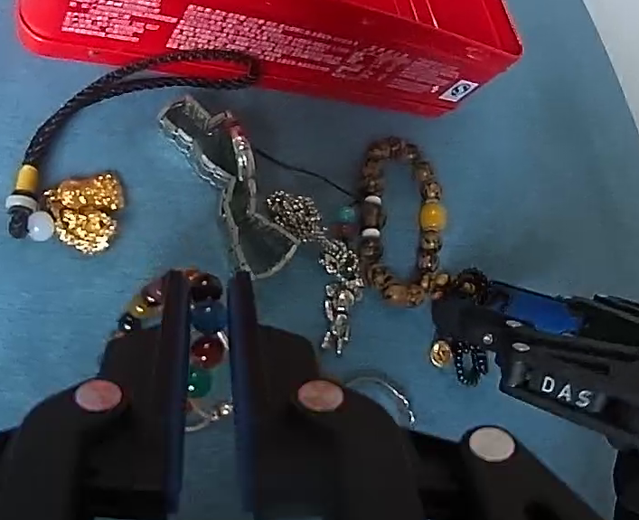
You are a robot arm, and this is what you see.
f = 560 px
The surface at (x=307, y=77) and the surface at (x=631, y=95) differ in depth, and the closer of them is the surface at (x=307, y=77).
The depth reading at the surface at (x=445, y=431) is 25.6 centimeters.
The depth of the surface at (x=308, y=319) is 23.1 centimeters.
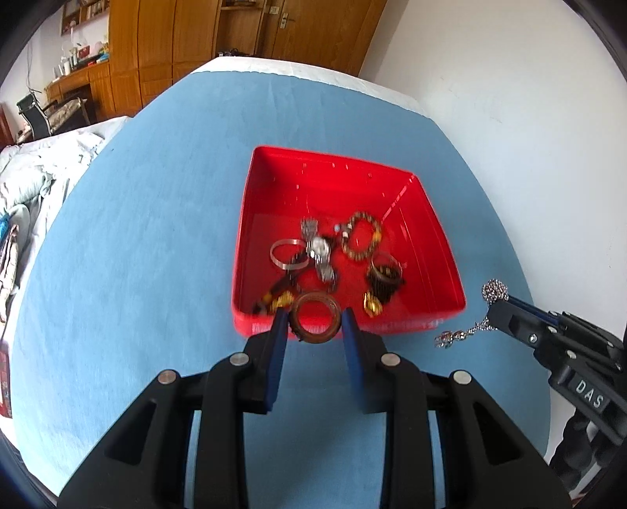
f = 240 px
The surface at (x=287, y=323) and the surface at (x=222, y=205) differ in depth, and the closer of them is the surface at (x=287, y=323).
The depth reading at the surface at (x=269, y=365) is 7.9 centimeters.
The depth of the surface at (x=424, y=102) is 93.5 centimeters.
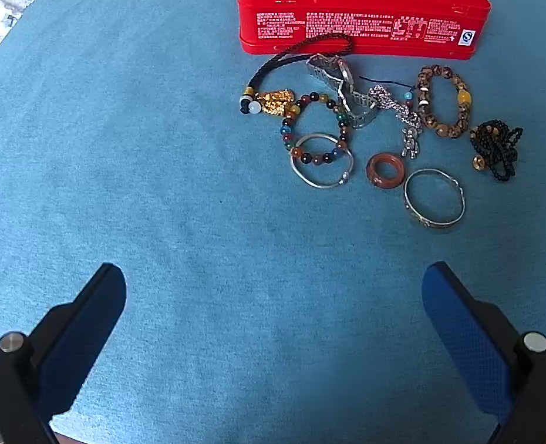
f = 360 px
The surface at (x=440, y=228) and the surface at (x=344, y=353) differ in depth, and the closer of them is the surface at (x=344, y=353).
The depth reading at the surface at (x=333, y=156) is 25.5 centimeters.
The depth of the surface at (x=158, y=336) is 20.7 centimeters.
